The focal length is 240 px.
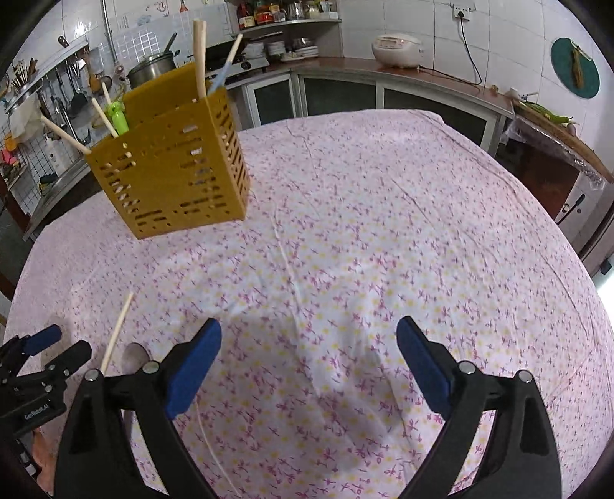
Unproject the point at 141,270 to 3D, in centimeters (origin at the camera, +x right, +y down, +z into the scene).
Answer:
(-17.7, 2.0, 20.8)

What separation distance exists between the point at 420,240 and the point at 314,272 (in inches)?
3.98

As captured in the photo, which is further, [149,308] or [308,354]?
[149,308]

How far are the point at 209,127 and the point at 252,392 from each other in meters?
0.20

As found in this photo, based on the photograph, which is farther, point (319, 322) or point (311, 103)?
point (311, 103)

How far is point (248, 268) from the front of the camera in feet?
0.65

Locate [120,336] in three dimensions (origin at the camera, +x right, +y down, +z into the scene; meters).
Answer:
(-0.176, 0.080, 0.160)

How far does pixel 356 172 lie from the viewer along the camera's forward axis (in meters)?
0.27

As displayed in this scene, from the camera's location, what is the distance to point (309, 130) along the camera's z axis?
349 millimetres

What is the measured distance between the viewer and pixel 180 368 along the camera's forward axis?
7.1cm

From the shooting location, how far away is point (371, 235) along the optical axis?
0.677 ft

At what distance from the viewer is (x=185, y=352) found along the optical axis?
0.264ft

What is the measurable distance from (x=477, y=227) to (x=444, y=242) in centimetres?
5.4

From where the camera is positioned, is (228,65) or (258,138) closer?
(228,65)

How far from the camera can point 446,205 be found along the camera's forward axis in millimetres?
222

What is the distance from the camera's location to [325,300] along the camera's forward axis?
0.17 m

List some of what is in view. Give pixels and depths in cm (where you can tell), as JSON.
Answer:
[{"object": "rice cooker", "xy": [397, 50]}, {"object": "chopstick", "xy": [116, 332], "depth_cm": 16.3}, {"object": "pink flowered cloth", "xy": [383, 230], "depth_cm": 20.9}]

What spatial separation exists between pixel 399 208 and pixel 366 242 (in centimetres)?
6.0
